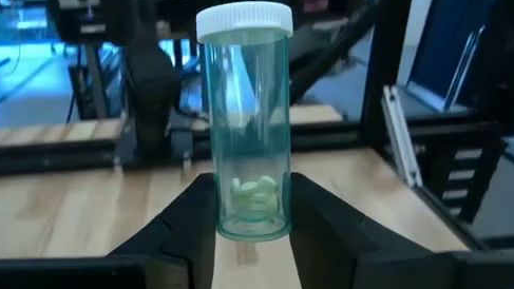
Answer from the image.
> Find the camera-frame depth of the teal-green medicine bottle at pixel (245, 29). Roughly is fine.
about 9 centimeters
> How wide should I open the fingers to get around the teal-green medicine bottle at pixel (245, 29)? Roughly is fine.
about 2 centimeters
